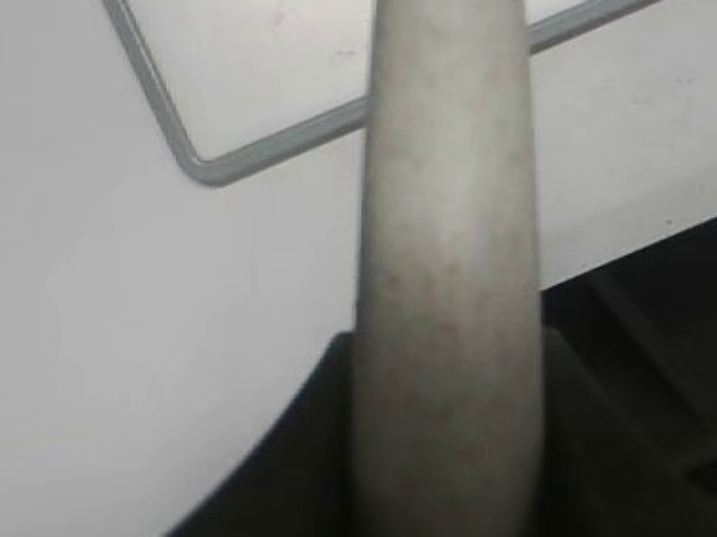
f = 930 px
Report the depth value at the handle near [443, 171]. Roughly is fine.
89 mm
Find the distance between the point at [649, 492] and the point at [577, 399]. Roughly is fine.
20 mm
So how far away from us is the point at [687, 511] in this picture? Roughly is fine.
76 mm
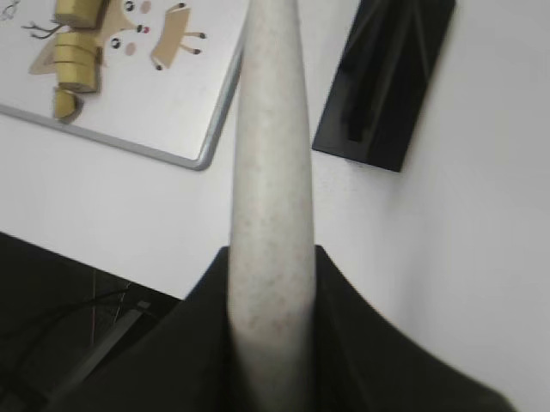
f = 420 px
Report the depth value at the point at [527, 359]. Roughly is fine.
324 mm
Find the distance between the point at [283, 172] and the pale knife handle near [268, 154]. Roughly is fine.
5 mm
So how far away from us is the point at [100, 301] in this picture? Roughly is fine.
1085 mm
